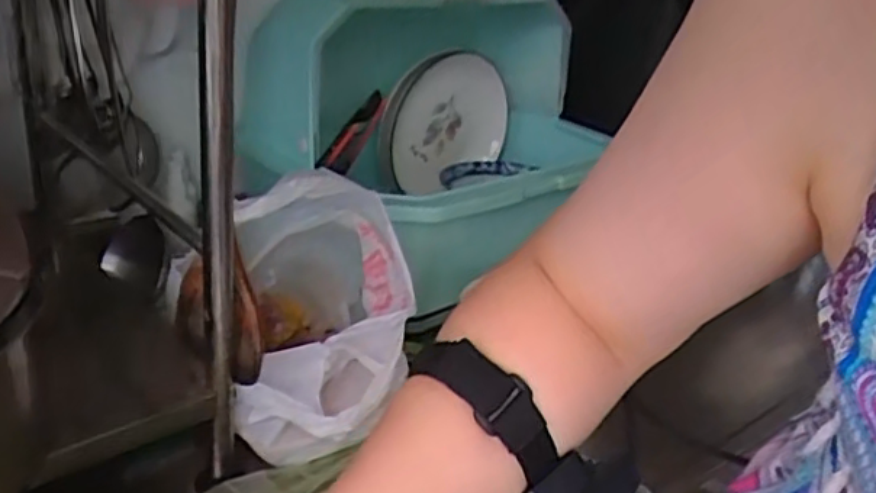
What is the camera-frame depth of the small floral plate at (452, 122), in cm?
109.8
